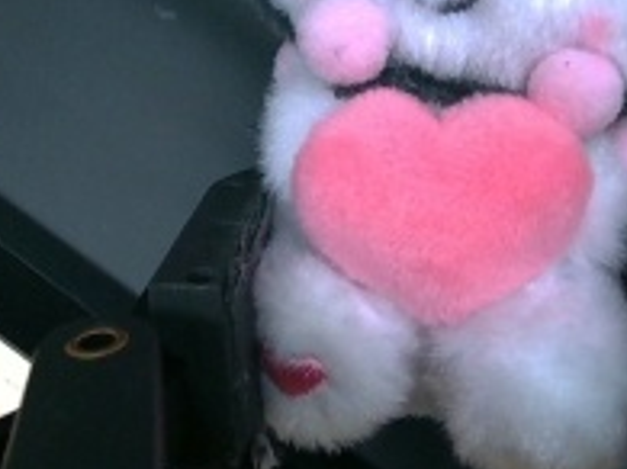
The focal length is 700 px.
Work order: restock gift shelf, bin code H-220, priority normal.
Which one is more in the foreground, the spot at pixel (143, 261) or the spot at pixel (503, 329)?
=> spot at pixel (503, 329)
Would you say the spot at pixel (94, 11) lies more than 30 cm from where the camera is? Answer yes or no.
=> no
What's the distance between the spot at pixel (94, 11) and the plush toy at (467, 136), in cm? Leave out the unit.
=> 10
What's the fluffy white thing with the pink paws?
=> a plush toy
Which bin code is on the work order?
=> H-220
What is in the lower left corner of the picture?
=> It's a black part with a brass-colored ring around a hole.
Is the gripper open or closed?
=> can't tell from this view
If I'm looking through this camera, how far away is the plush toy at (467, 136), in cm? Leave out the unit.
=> 7
